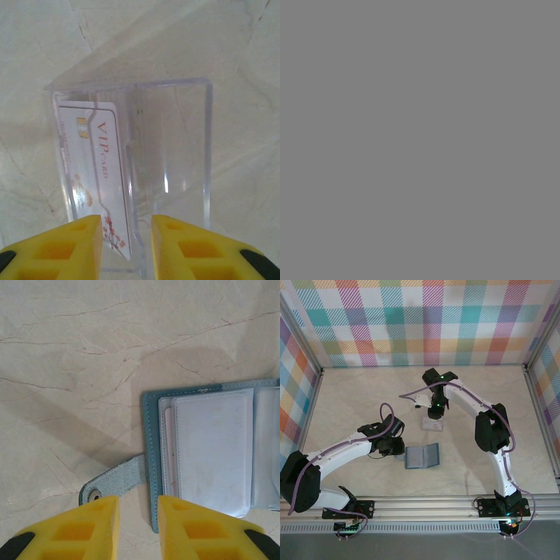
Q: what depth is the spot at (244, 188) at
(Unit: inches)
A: Approx. 7.1 inches.
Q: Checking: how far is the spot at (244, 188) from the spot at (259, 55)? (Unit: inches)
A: Approx. 3.8 inches.
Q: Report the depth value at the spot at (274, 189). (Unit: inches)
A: Approx. 7.2 inches.
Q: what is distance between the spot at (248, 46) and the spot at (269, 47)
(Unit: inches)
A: Approx. 0.5 inches.
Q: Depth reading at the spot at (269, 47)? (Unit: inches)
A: Approx. 6.0 inches.
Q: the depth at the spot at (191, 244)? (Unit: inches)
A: Approx. 2.8 inches.
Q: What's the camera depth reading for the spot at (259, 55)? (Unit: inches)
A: Approx. 6.0 inches.
